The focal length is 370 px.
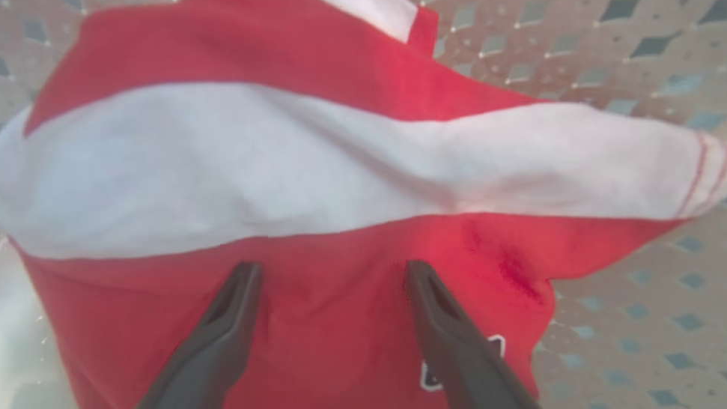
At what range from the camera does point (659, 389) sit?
113 mm

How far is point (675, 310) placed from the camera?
110 mm

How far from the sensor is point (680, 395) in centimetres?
10.8

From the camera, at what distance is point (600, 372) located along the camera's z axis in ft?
0.42

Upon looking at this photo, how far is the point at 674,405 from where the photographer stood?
10.9cm

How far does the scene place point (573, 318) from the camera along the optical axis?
0.447 ft

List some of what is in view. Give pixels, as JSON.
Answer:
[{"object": "red clothing", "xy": [324, 379]}]
